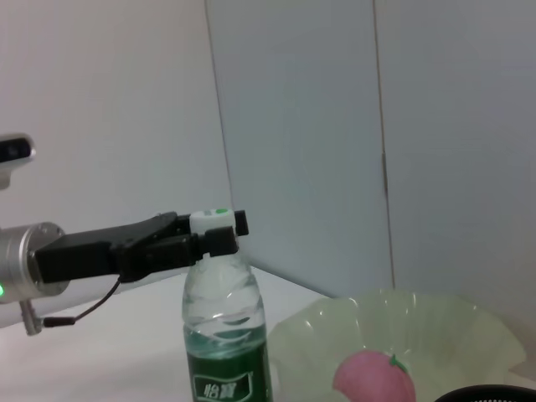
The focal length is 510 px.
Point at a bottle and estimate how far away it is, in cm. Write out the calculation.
Position in the image: (222, 301)
Endpoints: (183, 332), (264, 325)
Size in the image = √((264 − 183)² + (332 − 325)²) = 81 px
Physical size ≈ 5.8 cm
Depth = focal length × physical size ÷ size in the image = 510 × 5.8 ÷ 81 = 36.5 cm
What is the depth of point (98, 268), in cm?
36.8
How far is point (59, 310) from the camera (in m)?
0.780
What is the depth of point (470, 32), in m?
0.439
